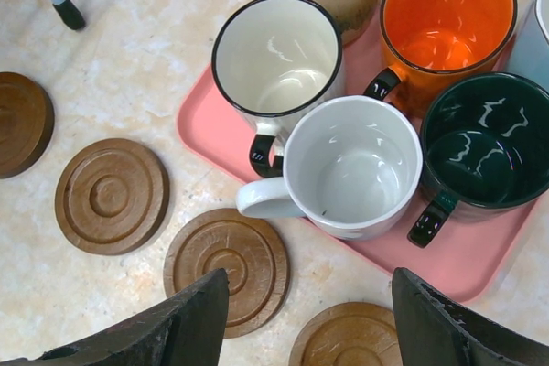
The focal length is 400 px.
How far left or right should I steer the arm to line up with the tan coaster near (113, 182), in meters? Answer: 0.187 meters left
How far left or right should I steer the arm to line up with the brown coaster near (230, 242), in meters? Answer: 0.073 meters left
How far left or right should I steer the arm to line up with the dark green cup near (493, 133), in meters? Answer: 0.140 meters right
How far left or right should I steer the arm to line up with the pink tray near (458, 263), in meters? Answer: 0.115 meters right
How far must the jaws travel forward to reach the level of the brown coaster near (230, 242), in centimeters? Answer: 12.6 centimeters
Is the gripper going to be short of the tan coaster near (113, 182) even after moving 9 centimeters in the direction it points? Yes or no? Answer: yes
